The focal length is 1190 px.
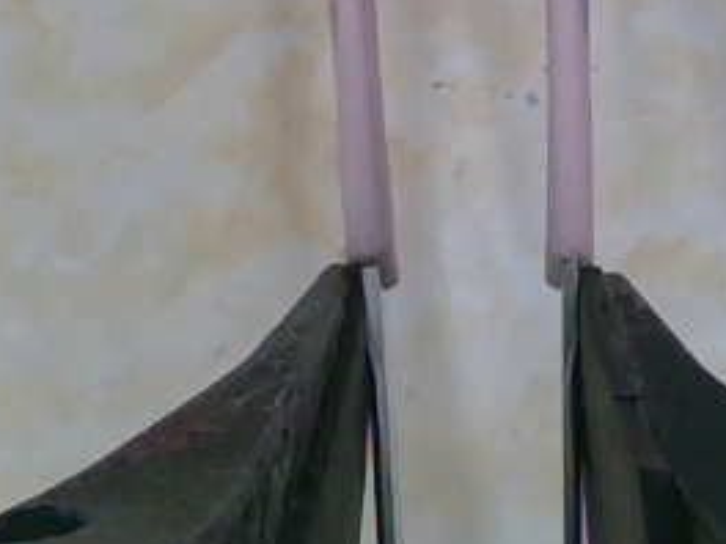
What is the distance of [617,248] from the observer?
0.26 meters

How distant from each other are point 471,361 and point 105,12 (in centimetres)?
11.6

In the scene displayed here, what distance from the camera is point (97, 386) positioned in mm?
271

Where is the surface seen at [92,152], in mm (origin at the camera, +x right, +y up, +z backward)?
(-60, 27, -276)

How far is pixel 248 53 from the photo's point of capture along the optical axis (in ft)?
0.89

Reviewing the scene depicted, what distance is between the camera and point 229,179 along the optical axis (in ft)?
0.89

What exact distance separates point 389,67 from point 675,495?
19.9 cm

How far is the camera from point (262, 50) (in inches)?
10.71

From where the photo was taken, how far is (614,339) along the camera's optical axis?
115mm

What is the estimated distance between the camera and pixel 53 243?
0.902 feet

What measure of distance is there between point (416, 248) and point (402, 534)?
6.0 cm

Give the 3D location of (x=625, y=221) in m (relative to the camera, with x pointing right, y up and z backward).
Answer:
(0.058, 0.011, -0.256)

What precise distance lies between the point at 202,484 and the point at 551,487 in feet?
0.58

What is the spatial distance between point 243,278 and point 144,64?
0.179 feet

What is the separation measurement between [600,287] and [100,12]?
7.10 inches

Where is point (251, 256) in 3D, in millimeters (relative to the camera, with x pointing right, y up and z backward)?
(-24, 4, -268)

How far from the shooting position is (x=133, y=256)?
272mm

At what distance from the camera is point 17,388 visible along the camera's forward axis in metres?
0.27
